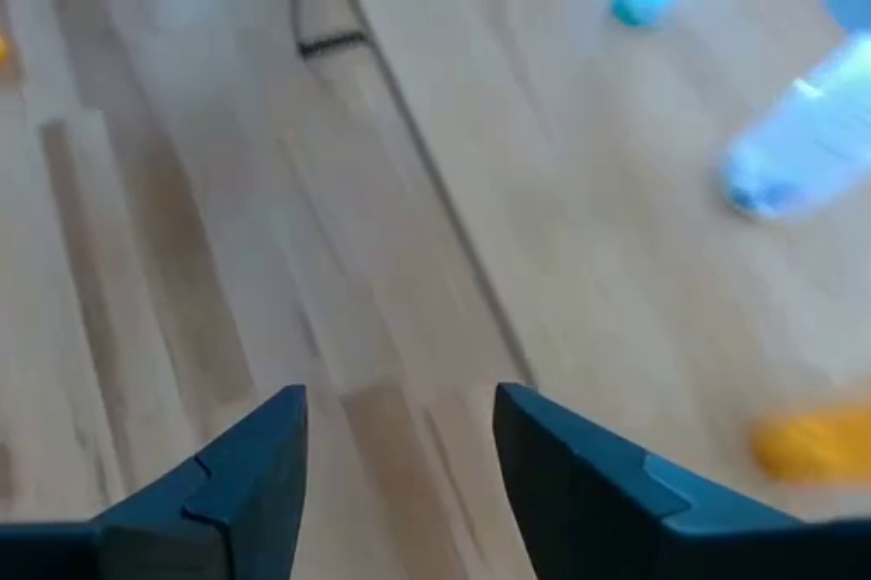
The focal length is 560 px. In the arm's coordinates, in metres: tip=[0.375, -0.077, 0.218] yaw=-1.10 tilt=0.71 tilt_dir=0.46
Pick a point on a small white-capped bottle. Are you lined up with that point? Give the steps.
Small white-capped bottle: pixel (818, 145)
Spot straight below the gripper: (373, 478)
Error right in the image ≈ 0.134 m
Error up in the image ≈ 0.090 m
Image right, in the arm's axes = (cos(yaw), sin(yaw)) = (cos(-1.10), sin(-1.10)) = (0.454, -0.891)
Image up, in the arm's axes = (-sin(yaw), cos(yaw)) = (0.891, 0.454)
Move = error right × image right + error up × image up = 0.134 × (0.454, -0.891) + 0.090 × (0.891, 0.454) = (0.141, -0.079) m
Target = tip + move = (0.375, -0.077) + (0.141, -0.079) = (0.516, -0.156) m
Distance to move = √(0.141² + (-0.079)²) = 0.162 m
Lined up (within 0.02 m)? 0.162 ≥ 0.02, so no
